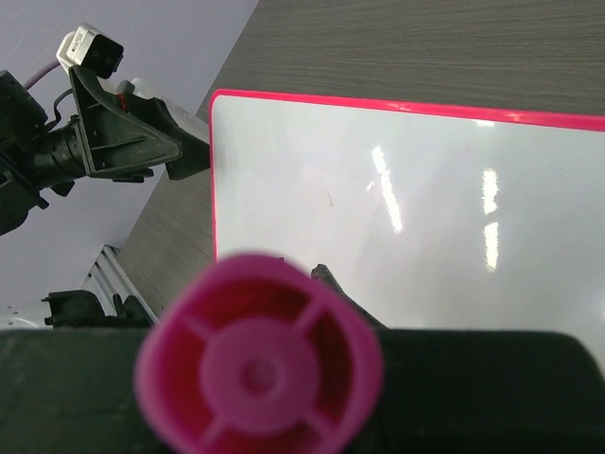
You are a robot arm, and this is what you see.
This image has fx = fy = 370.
[request] What's the depth of the marker at (257, 363) in this frame?
[reply] 5 centimeters
[request] Which is nearest the camera out of the spot at pixel (410, 87) and the spot at pixel (498, 154)?
[reply] the spot at pixel (498, 154)
[request] Okay, the spot at pixel (38, 147) versus the spot at pixel (182, 281): which one's closer to the camera?
[reply] the spot at pixel (38, 147)
[request] Give me the direct distance from the spot at pixel (38, 147) to the marker at (257, 363).
[reply] 45 centimeters
[request] Report the depth value at the spot at pixel (429, 245).
[reply] 21 centimeters
